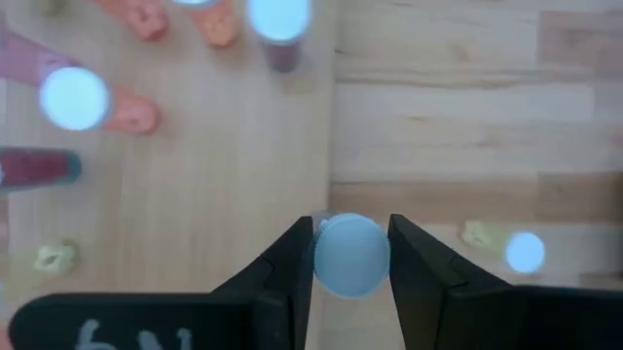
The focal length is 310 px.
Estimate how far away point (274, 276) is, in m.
0.063
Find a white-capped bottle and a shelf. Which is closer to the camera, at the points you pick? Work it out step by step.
White-capped bottle: pixel (351, 255), depth ≈ 9.9 cm
Shelf: pixel (195, 166), depth ≈ 20.4 cm
Comparison: 9.9 < 20.4
Answer: white-capped bottle
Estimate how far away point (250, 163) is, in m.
0.206
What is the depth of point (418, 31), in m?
0.249
